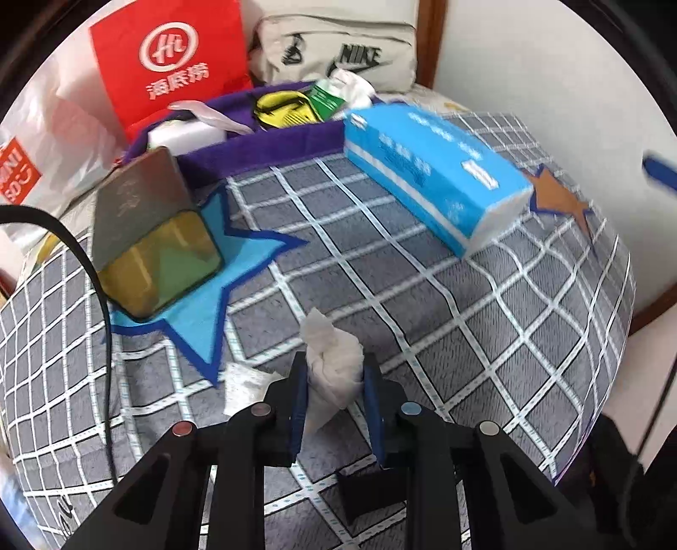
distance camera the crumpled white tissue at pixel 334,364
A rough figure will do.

It's roughly 0.11 m from the lens.

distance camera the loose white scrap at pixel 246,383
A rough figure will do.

It's roughly 0.13 m from the lens.

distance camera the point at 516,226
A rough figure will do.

It's roughly 0.19 m from the lens.

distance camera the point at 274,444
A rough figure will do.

It's roughly 0.07 m from the lens.

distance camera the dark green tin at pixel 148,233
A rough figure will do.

It's roughly 0.11 m from the lens.

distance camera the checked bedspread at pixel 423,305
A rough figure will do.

It's roughly 0.16 m from the lens.

